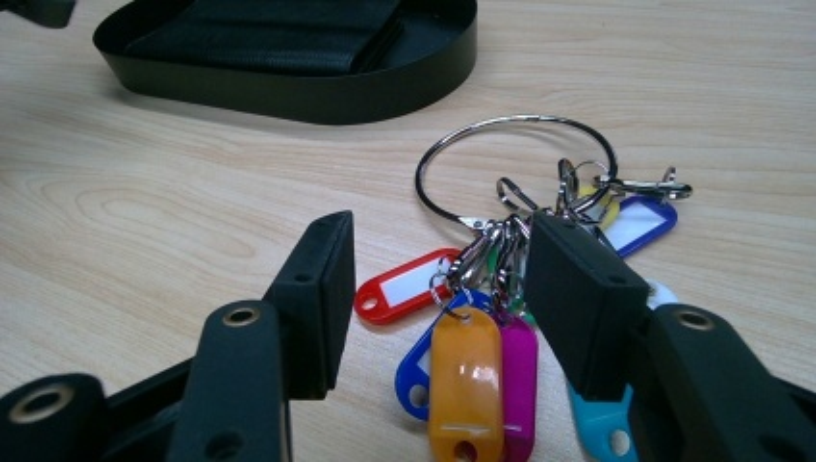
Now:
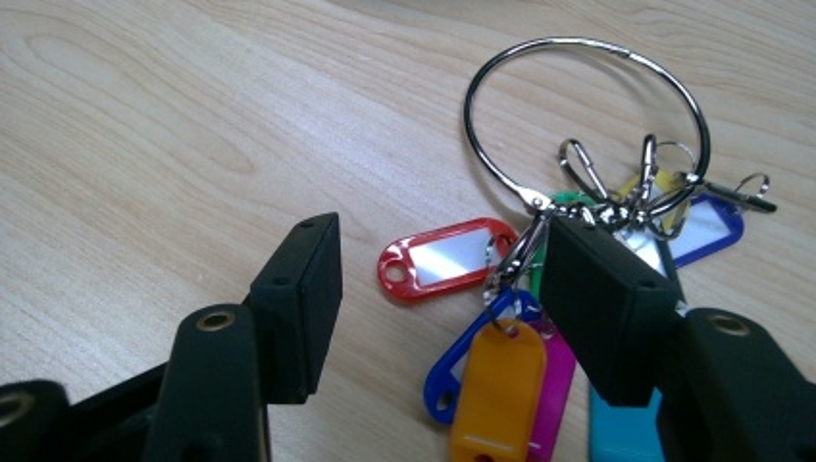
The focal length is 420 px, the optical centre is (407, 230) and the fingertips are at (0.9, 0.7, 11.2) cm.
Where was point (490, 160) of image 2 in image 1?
[442, 208]
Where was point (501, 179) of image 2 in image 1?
[449, 218]
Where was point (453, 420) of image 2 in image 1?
[428, 413]
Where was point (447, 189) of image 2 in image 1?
[407, 237]
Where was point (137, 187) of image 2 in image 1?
[166, 281]
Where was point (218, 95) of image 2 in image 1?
[230, 210]
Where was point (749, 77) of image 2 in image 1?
[651, 114]
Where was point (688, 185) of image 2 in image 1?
[603, 185]
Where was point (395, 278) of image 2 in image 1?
[369, 307]
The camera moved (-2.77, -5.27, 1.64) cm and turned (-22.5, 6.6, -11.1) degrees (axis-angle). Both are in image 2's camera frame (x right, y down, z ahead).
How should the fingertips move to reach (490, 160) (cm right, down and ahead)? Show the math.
Match in image 1: (442, 208)
Lens distortion: small
With the camera's turn undone = (442, 208) rotated by (22.5, -6.6, 11.1) degrees = (415, 34)
Disparity in y = 34 - 160 = -126 px
Pixels from centre = 34 - 230 = -196 px
Depth = (focal length * move down - pixels from centre * move ahead) / disparity = (420 * (-5.27) - (-196) * 1.64) / (-126) = (-2213.4 - (-321.44)) / (-126) = -1891.96 / (-126) = 15.0 cm
Right of the camera = (x - centre x) * depth / focal length = (490 - 407) * 15.0 / 420 = 3.0 cm
Down from the camera = (y - centre y) * depth / focal length = (160 - 230) * 15.0 / 420 = -2.5 cm
Offset = (right, down, depth) - fingertips = (3.0, -2.5, 15.0) - (0.9, 0.7, 11.2) = (2.1, -3.2, 3.8) cm
Would closing now pinch that exact spot? no
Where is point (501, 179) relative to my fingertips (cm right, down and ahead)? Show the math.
Match in image 1: (449, 218)
Lens distortion: small
With the camera's turn undone = (449, 218) rotated by (22.5, -6.6, 11.1) degrees = (420, 48)
Disparity in y = 48 - 179 = -131 px
Pixels from centre = 48 - 230 = -182 px
Depth = (focal length * move down - pixels from centre * move ahead) / disparity = (420 * (-5.27) - (-182) * 1.64) / (-131) = (-2213.4 - (-298.48)) / (-131) = -1914.92 / (-131) = 14.6 cm
Right of the camera = (x - centre x) * depth / focal length = (501 - 407) * 14.6 / 420 = 3.3 cm
Down from the camera = (y - centre y) * depth / focal length = (179 - 230) * 14.6 / 420 = -1.8 cm
Offset = (right, down, depth) - fingertips = (3.3, -1.8, 14.6) - (0.9, 0.7, 11.2) = (2.4, -2.5, 3.4) cm
Would closing now pinch that exact spot? no
